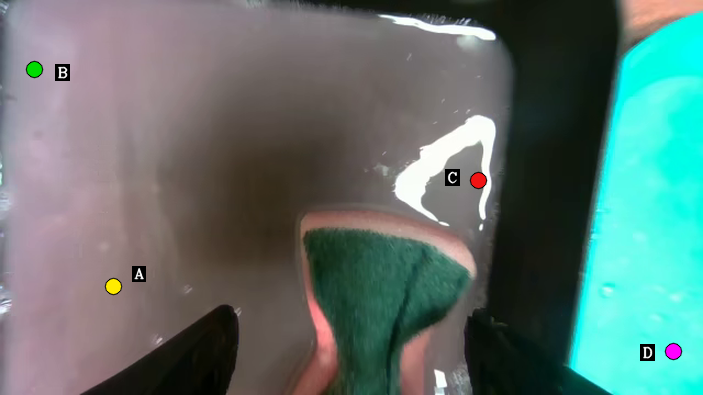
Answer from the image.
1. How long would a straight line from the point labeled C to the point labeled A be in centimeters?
I'd say 13.0 centimeters.
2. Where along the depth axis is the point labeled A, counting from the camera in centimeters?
Roughly 12.2 centimeters from the viewpoint.
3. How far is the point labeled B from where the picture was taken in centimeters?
11.5 centimeters or so.
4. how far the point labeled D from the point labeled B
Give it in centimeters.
Looks like 23.7 centimeters.
